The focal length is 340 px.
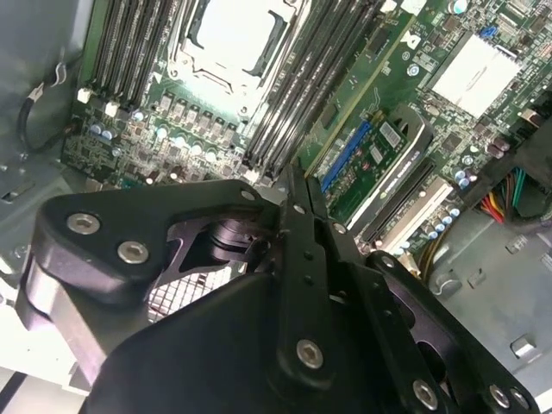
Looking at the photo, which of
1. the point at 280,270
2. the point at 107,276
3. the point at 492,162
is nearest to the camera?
the point at 107,276

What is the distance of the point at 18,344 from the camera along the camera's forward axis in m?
0.454

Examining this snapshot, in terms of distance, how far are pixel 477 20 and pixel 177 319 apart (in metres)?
0.261

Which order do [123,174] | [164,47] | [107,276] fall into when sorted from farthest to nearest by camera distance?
[123,174]
[164,47]
[107,276]

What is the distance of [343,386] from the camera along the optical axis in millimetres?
68

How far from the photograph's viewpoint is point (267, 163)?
0.279 metres

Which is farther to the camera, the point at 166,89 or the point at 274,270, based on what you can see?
the point at 166,89

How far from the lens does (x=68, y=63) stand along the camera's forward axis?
0.237 metres

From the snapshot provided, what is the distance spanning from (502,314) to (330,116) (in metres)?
0.180

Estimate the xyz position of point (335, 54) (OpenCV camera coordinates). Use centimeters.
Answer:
(4.2, -10.3, 23.4)

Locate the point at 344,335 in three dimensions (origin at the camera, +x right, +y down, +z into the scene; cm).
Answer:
(1.7, 3.2, 8.4)

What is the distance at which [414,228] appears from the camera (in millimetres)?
292

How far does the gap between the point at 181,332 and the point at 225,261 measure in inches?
1.88

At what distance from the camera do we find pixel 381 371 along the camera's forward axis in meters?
0.071

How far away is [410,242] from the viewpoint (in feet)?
1.034

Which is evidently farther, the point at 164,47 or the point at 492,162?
the point at 492,162

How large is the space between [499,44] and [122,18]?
0.256 m

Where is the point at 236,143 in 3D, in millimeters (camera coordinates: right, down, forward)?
(-30, -48, 273)

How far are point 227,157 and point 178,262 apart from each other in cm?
18.9

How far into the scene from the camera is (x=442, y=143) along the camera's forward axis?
0.266m

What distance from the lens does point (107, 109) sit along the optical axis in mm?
243

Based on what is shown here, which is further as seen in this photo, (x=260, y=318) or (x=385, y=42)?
(x=385, y=42)

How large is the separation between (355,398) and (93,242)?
0.203ft
